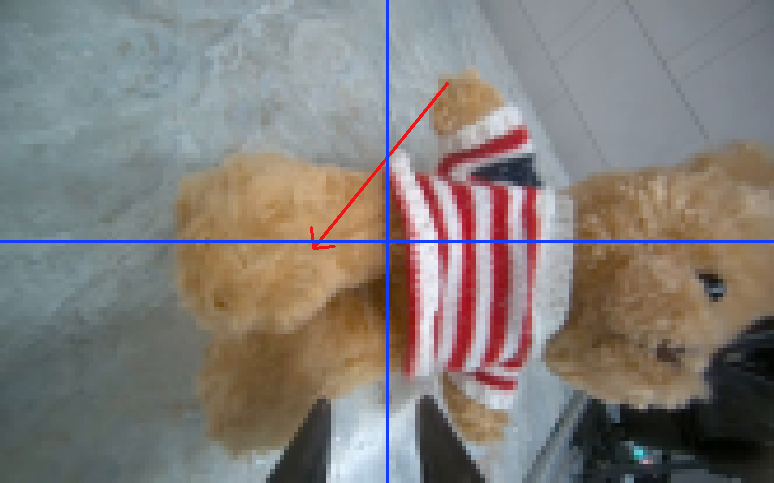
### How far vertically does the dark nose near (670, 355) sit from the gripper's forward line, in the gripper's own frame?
Shift 0.5 cm up to line up.

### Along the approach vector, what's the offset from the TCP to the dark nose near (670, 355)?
Looks like 1.9 cm.

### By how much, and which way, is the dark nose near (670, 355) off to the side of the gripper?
I'd say 12.2 cm right.

